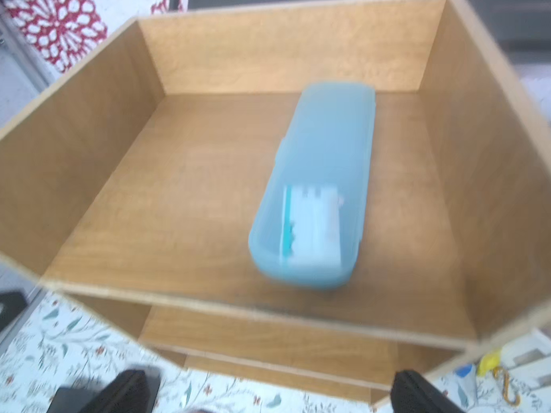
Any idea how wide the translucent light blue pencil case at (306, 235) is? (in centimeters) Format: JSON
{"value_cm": 7.4}
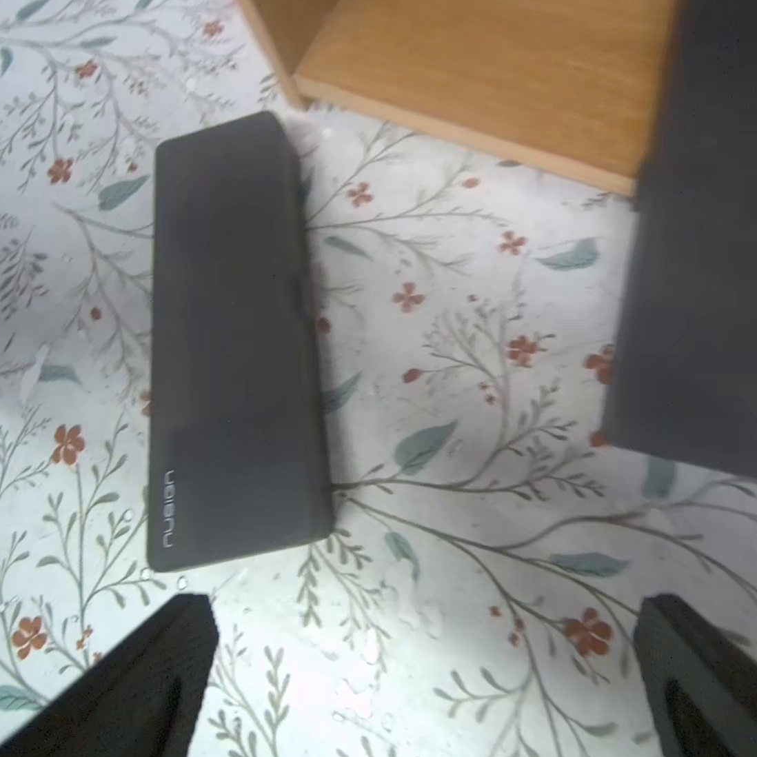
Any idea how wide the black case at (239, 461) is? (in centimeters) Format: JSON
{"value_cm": 7.6}
